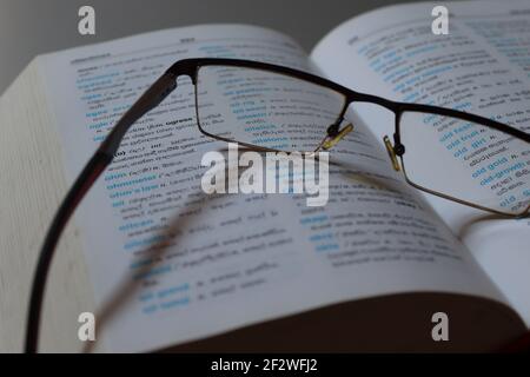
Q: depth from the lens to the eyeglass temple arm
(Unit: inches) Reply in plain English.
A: Depth: 10.7 in.
